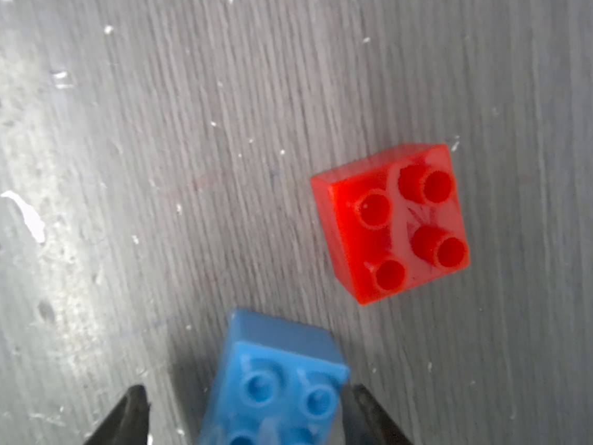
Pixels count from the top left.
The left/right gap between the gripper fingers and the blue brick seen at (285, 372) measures 6 mm to the right.
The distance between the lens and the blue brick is 87 mm.
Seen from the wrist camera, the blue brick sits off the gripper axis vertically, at 14 mm up.
